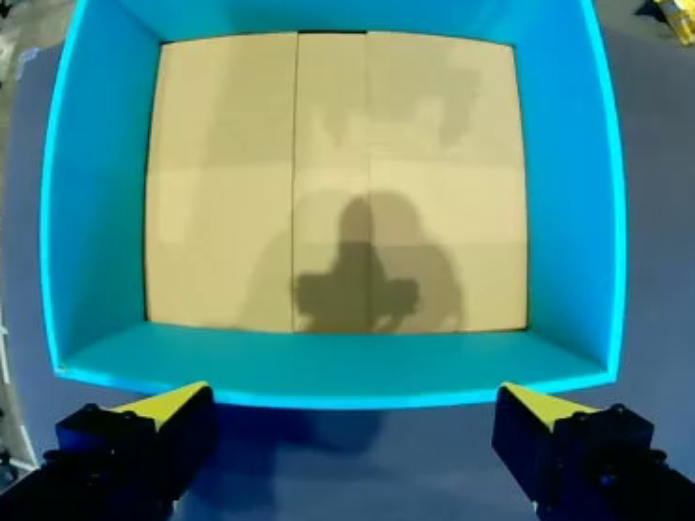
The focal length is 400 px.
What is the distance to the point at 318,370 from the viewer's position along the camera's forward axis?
0.818ft

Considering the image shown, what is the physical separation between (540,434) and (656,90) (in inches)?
18.65

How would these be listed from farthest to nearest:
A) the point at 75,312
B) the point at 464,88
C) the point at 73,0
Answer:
the point at 73,0 → the point at 464,88 → the point at 75,312

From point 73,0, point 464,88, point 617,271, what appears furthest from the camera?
point 73,0

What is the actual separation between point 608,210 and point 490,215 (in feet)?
0.439

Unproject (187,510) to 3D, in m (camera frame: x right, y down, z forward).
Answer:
(-0.182, 0.287, 0.358)

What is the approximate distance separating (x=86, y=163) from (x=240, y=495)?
0.349m

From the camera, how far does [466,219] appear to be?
33.7 cm

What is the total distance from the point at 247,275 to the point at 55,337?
0.573 feet

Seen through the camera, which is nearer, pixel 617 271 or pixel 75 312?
pixel 617 271

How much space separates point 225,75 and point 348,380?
289 millimetres

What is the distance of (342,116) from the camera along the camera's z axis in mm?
333

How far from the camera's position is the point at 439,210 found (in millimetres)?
336

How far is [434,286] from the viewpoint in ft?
1.111

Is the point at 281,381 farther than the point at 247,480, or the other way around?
the point at 247,480

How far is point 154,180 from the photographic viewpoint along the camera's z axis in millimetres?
337

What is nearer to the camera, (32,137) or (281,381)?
(281,381)

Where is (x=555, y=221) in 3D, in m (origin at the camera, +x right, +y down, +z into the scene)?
(0.167, -0.030, 0.285)

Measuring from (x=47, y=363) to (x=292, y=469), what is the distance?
1.004 ft

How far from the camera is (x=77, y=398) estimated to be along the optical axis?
354 mm

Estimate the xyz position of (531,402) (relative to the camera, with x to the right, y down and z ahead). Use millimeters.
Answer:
(46, 36, 88)

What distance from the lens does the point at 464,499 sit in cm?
35.3

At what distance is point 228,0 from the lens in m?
0.268
